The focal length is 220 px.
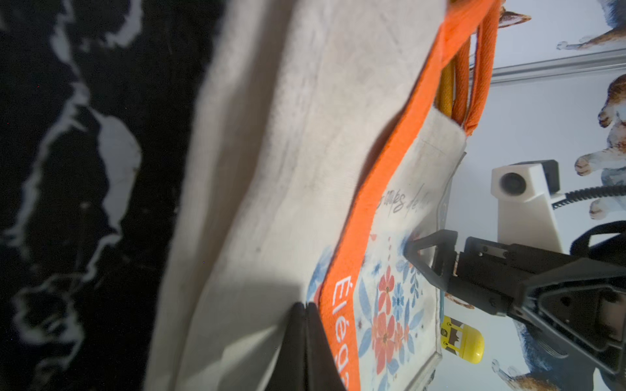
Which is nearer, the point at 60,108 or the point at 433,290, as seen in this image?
the point at 60,108

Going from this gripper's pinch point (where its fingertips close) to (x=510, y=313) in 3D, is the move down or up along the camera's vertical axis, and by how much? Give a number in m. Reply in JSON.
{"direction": "down", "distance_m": 0.051}

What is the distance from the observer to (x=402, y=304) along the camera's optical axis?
230 millimetres

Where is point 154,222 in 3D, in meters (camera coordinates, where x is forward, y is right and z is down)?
(0.065, -0.045, 0.009)

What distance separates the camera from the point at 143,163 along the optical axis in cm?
6.1

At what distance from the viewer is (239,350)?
0.083 meters

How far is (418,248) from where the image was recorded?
0.741 feet

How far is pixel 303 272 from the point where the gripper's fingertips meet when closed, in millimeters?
17

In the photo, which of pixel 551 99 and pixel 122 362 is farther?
pixel 551 99

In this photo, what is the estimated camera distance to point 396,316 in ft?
0.732

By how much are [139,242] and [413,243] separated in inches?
9.08

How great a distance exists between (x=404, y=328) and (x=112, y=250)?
27.9cm

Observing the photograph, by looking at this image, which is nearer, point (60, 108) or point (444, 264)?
point (60, 108)

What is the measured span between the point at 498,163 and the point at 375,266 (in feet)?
2.217

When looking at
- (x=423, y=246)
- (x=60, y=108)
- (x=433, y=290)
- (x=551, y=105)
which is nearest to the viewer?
(x=60, y=108)

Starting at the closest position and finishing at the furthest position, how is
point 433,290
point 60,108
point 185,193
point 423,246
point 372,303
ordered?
point 60,108
point 185,193
point 372,303
point 423,246
point 433,290

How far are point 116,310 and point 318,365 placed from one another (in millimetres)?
58

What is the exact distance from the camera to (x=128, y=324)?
63mm

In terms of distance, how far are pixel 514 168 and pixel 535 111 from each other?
0.587 m

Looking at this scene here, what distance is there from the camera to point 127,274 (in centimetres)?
6.1

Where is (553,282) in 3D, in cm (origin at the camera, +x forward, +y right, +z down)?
(13.8, 15.7, 5.4)

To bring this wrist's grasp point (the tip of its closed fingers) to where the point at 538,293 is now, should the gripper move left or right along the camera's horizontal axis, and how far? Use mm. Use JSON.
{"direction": "right", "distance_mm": 149}

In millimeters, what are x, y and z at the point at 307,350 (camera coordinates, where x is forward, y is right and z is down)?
(67, 0, 46)

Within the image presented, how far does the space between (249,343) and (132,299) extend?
1.75 inches

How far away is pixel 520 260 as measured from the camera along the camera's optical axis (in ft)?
0.642

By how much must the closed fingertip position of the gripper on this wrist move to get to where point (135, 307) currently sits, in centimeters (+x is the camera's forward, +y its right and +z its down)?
(-3.1, -5.0, -1.8)

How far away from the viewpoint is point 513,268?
20.0 cm
